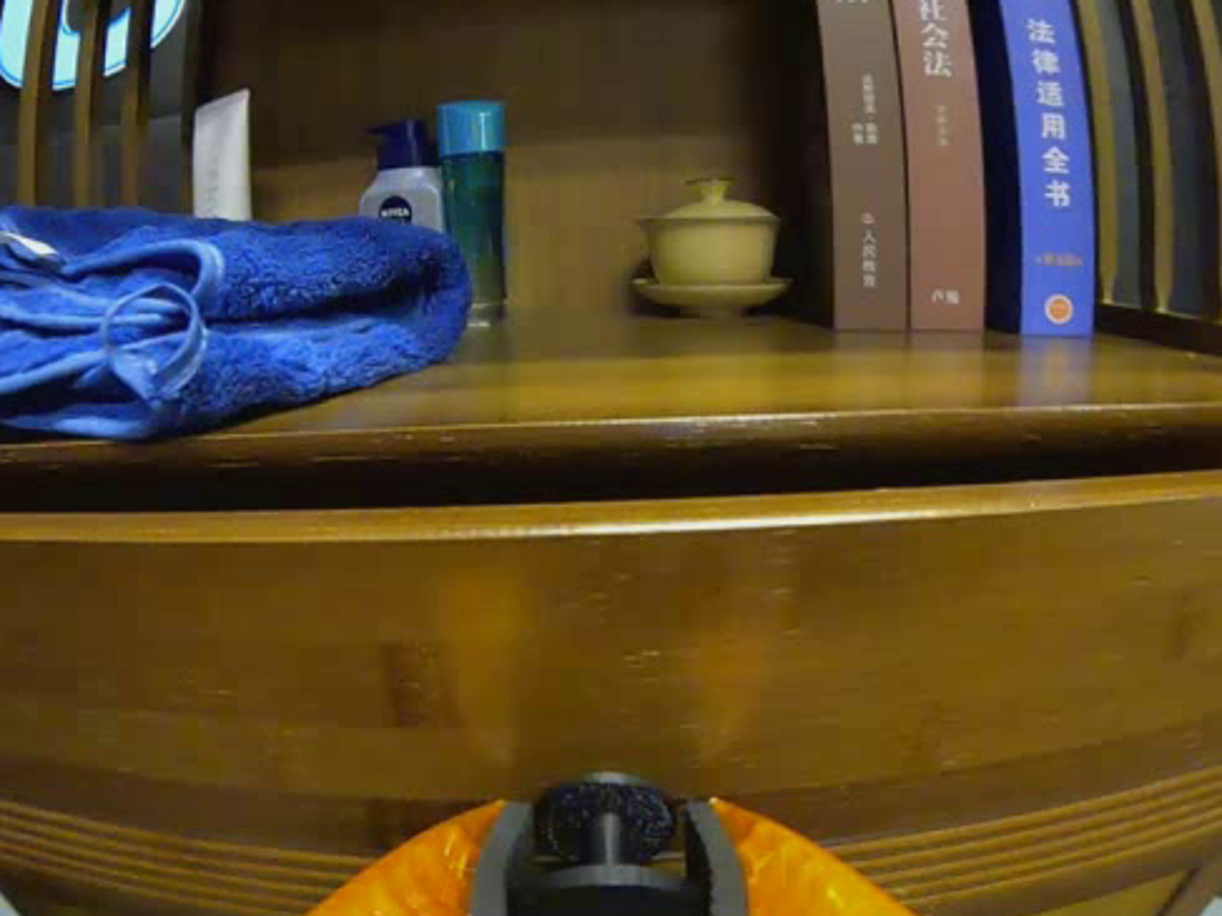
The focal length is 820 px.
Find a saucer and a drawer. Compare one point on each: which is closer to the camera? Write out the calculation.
Saucer: pixel (716, 302), depth ~ 42.3 cm
Drawer: pixel (600, 648), depth ~ 14.1 cm
Depths: 14.1 < 42.3
Closer: drawer
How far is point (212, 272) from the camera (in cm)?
19.4
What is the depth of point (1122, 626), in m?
0.145
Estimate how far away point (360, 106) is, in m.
0.461
